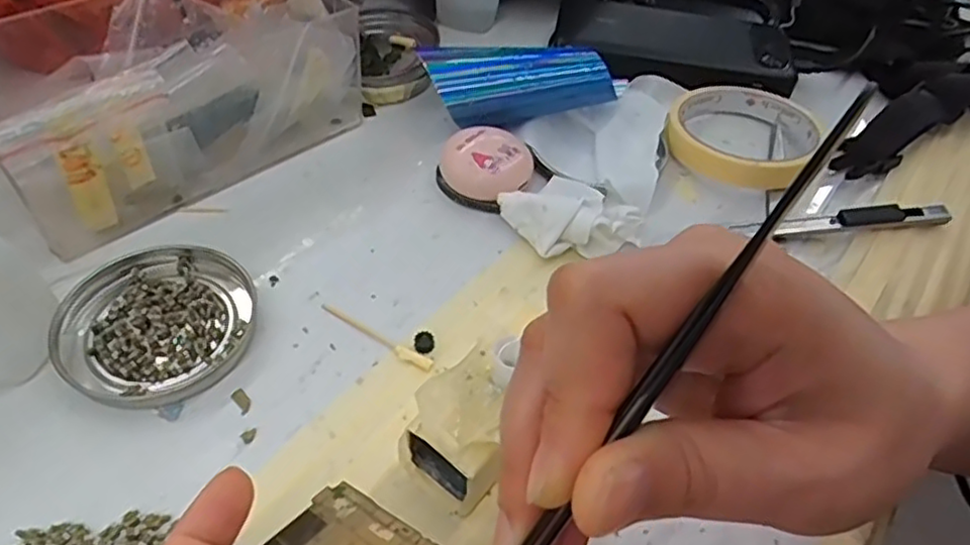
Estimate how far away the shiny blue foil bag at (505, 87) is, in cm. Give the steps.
Opposite edges: (434, 88), (614, 85)
Physical size ≈ 10.1 cm
Size in pixels = √((614 - 434)² + (88 - 85)²) = 180 px
Focal length ≈ 670 px
Depth = focal length · physical size / size in pixels = 670 · 10.1 / 180 = 37.6 cm
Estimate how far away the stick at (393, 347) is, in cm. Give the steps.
Opposite edges: (321, 307), (433, 366)
Physical size ≈ 5.5 cm
Size in pixels = √((433 - 321)² + (366 - 307)²) = 127 px
Depth = focal length · physical size / size in pixels = 670 · 5.5 / 127 = 29.0 cm
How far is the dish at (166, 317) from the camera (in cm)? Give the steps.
Opposite edges: (49, 327), (255, 327)
Physical size ≈ 8.8 cm
Size in pixels = 255 - 49 = 206 px
Depth = focal length · physical size / size in pixels = 670 · 8.8 / 206 = 28.6 cm
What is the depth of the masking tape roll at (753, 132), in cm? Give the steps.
Opposite edges: (669, 110), (817, 148)
Physical size ≈ 8.9 cm
Size in pixels = √((817 - 669)² + (148 - 110)²) = 153 px
Depth = focal length · physical size / size in pixels = 670 · 8.9 / 153 = 39.0 cm
